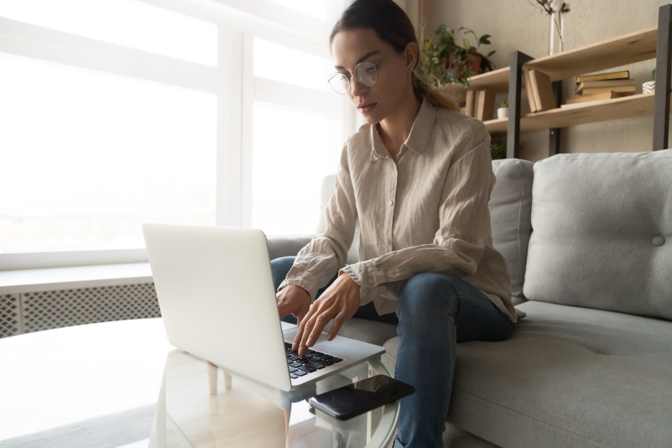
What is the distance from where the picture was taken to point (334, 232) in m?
1.18

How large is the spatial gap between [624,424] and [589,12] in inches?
94.1

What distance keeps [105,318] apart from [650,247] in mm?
1767

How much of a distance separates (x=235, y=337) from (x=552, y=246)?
3.31 feet

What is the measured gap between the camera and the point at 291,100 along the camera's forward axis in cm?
273

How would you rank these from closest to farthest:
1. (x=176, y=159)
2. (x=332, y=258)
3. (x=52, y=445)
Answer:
(x=52, y=445), (x=332, y=258), (x=176, y=159)

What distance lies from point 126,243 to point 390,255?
5.68ft

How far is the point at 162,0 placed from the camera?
2.17m

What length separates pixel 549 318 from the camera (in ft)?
3.67

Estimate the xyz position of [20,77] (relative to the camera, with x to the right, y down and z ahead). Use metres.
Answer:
(-1.29, -0.60, 1.87)

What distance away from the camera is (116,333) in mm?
1031

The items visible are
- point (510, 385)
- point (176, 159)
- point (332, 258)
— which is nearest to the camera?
point (510, 385)

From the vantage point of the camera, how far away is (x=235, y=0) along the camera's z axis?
2307 mm

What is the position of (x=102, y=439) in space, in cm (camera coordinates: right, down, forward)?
(-29, 27, 57)

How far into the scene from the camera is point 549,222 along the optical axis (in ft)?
4.31

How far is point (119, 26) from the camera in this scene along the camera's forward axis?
6.86 ft

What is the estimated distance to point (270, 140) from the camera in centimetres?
265

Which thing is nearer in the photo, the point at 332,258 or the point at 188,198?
the point at 332,258

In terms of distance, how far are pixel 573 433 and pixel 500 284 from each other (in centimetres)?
38

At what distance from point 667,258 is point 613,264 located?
12cm

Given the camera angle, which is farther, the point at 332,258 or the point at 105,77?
the point at 105,77

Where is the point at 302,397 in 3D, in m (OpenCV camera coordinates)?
(-0.04, 0.22, 0.59)
